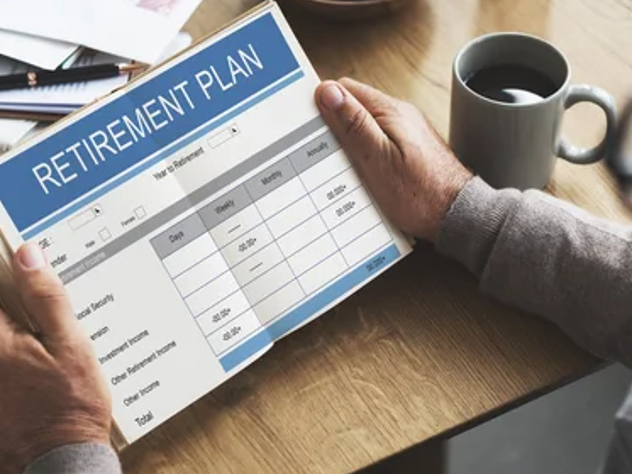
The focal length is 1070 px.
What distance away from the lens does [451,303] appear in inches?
35.8

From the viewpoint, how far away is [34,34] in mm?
1021

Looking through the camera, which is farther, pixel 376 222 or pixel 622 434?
pixel 622 434

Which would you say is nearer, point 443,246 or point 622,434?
point 443,246

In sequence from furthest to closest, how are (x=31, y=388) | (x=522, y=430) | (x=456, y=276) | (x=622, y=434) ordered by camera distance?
(x=522, y=430)
(x=622, y=434)
(x=456, y=276)
(x=31, y=388)

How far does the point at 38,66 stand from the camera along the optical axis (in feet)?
3.28

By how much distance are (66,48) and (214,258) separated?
296 millimetres

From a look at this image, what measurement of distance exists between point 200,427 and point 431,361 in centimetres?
19

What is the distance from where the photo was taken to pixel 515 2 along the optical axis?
3.78 feet

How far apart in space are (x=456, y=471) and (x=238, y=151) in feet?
3.02

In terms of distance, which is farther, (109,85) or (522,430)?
(522,430)

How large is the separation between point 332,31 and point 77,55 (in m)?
0.27

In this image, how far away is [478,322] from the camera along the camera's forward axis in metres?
0.90

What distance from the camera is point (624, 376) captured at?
1752mm

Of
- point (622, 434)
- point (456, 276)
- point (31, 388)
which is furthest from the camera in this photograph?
point (622, 434)

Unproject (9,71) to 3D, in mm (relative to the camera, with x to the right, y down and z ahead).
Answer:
(-289, -156, 1005)

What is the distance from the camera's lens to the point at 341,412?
842 millimetres

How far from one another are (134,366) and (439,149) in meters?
0.32

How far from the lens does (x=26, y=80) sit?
988 mm

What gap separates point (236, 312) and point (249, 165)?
0.40ft

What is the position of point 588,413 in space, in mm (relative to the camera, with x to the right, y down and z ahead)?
(431, 280, 1703)

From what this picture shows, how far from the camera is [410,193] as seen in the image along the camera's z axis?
90cm

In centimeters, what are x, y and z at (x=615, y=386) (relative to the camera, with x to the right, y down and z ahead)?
(48, 24, 173)
